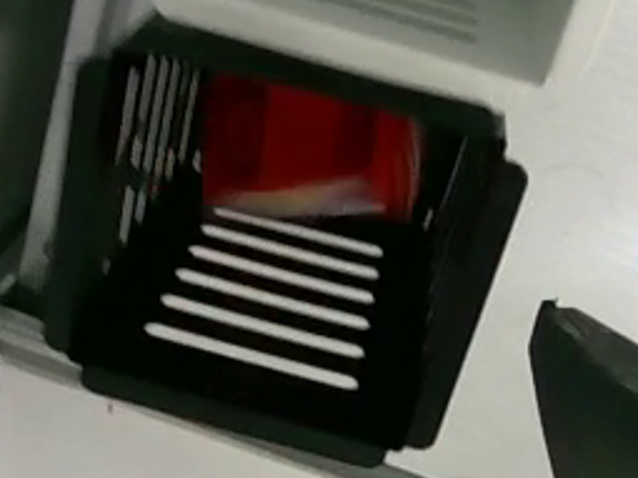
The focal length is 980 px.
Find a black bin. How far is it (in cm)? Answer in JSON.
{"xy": [311, 336], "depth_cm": 23.8}
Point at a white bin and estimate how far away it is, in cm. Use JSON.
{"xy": [461, 11], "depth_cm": 20.0}
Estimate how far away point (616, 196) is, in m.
0.285
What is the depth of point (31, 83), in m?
0.482
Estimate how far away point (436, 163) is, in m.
0.274
